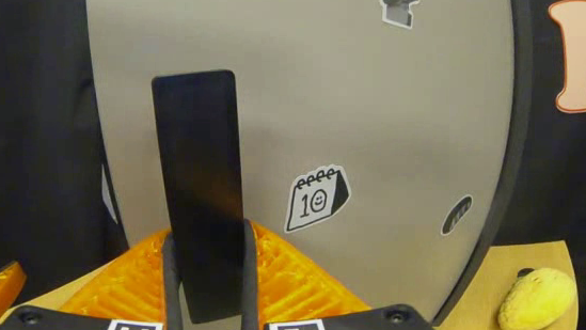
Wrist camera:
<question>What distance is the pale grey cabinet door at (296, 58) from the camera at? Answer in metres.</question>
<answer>0.165 metres</answer>
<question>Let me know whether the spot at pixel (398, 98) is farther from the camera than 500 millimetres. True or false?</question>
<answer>false</answer>
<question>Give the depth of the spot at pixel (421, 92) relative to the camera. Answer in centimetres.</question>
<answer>21.5 centimetres</answer>
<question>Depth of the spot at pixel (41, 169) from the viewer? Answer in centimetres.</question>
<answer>47.8 centimetres</answer>
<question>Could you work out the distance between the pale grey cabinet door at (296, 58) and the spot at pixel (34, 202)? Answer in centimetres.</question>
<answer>57.3 centimetres</answer>
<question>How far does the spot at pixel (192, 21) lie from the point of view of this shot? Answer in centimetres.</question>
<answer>13.3 centimetres</answer>
